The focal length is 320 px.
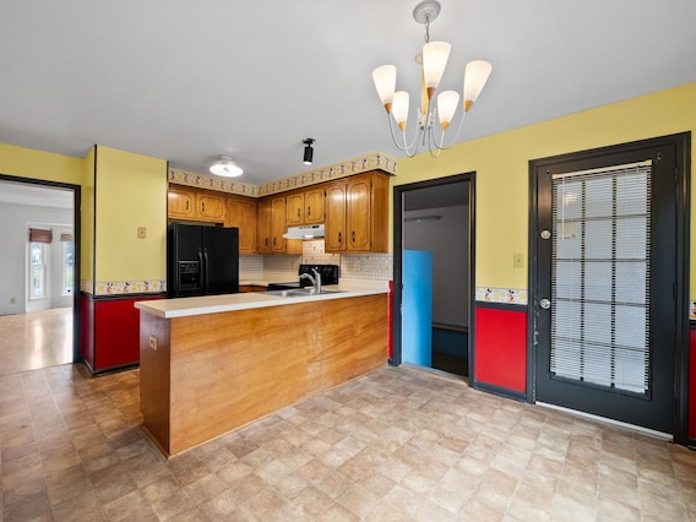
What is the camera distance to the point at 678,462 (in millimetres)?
2081

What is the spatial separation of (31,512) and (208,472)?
31.8 inches

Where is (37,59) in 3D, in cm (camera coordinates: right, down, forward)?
(-189, -122, 188)

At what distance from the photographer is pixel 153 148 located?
3432 millimetres

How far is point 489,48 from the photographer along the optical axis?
6.10 feet

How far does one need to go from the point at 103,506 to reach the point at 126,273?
8.46ft

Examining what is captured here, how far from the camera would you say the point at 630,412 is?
8.13 feet

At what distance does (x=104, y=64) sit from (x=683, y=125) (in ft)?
12.7

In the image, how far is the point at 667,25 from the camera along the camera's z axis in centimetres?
171

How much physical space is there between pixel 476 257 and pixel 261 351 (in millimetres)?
2202

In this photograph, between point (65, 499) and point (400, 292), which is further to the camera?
point (400, 292)

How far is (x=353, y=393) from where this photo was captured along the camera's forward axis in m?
3.02

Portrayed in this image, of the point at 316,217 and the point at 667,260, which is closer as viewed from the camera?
the point at 667,260

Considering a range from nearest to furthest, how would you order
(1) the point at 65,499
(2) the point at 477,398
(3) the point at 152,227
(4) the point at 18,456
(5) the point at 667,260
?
(1) the point at 65,499
(4) the point at 18,456
(5) the point at 667,260
(2) the point at 477,398
(3) the point at 152,227

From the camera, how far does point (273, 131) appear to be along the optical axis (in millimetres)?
3034

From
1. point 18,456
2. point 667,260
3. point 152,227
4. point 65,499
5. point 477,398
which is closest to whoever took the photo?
point 65,499

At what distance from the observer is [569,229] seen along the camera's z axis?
2744 millimetres

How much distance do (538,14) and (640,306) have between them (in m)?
2.16

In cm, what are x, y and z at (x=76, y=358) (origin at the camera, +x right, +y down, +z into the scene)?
(-324, 116, 370)

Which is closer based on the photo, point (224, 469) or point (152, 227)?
point (224, 469)

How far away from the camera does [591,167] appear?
2.64 meters

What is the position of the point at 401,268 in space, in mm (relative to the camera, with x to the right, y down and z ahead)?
(631, 96, 3879)

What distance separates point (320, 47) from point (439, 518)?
256cm
